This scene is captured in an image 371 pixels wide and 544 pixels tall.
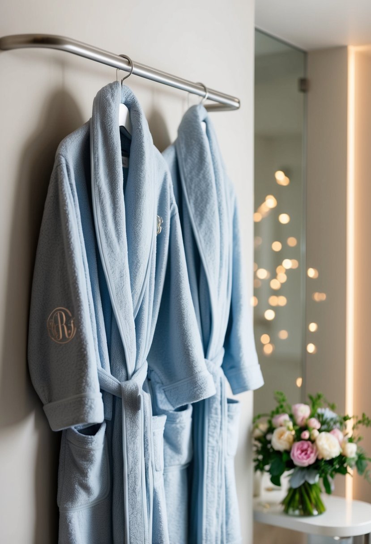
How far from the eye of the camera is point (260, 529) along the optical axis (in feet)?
7.36

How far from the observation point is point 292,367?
2.58 metres

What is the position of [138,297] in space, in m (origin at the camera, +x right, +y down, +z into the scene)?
(-0.10, 0.06, 1.39)

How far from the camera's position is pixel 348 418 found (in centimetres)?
204

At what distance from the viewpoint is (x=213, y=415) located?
165cm

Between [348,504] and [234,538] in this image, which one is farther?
[348,504]

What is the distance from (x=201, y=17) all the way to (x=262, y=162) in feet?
2.58

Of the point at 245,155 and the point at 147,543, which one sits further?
the point at 245,155

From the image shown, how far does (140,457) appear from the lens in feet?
4.37

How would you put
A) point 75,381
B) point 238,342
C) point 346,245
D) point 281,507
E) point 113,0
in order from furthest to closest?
point 346,245 > point 281,507 > point 238,342 > point 113,0 > point 75,381

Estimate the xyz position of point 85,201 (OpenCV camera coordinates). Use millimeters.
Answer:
(-211, -148, 1316)

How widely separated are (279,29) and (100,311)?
1.56 meters

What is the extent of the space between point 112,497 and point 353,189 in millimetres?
1746

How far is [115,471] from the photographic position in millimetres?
1330

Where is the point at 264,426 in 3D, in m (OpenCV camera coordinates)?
(0.26, 0.51, 2.06)

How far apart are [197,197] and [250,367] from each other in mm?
503

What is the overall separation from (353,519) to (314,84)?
171 centimetres

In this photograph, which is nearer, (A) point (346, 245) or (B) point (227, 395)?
(B) point (227, 395)

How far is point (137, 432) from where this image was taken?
1.33 meters

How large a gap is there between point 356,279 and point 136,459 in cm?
157

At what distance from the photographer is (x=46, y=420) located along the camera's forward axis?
1.33 m

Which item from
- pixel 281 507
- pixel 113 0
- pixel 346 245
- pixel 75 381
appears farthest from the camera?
pixel 346 245

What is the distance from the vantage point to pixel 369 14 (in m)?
2.21
